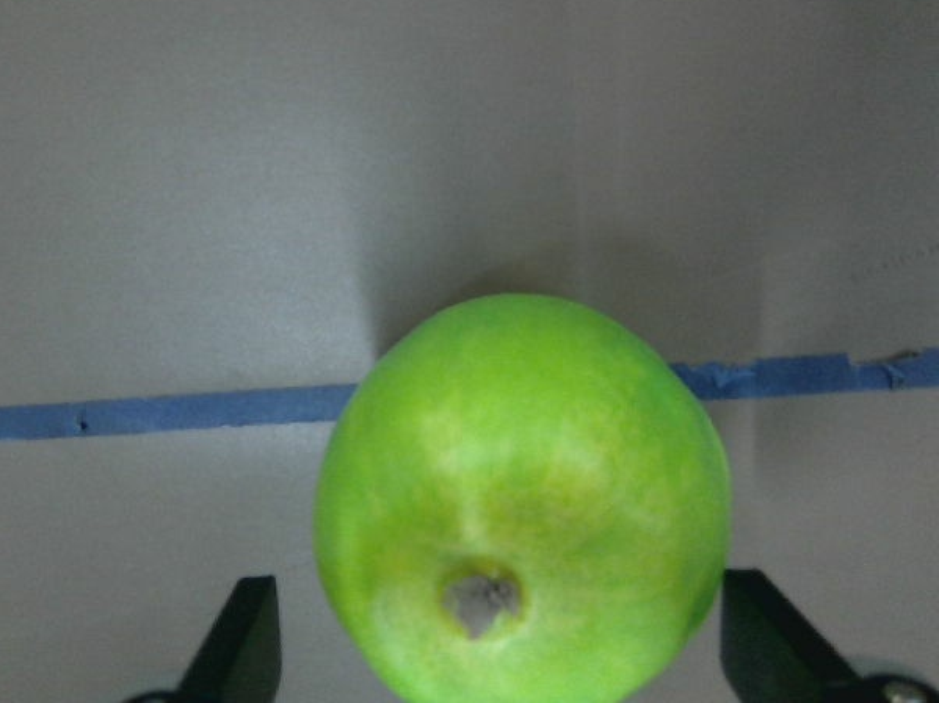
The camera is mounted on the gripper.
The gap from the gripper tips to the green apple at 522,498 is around 5 cm.
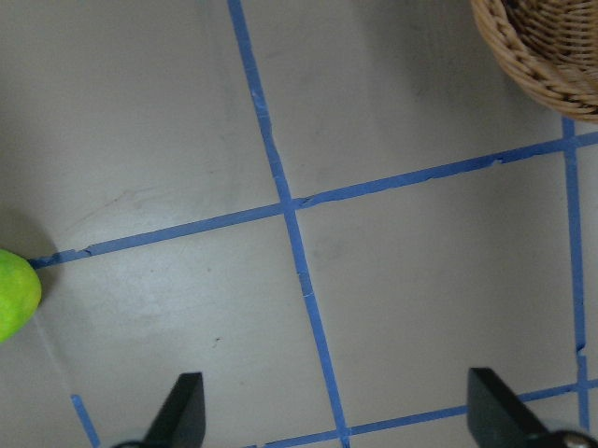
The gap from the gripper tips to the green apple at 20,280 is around 31 cm.
